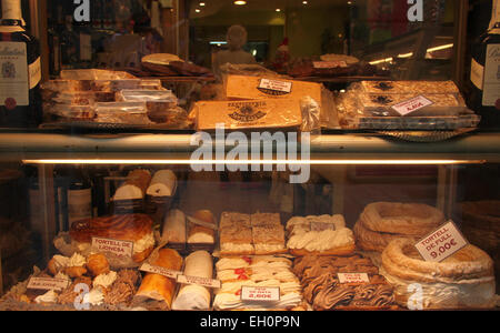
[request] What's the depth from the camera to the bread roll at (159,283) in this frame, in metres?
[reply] ~1.58 metres
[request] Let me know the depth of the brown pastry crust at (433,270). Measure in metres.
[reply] ~1.55 metres
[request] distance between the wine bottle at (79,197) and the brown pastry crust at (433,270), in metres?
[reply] ~0.93 metres
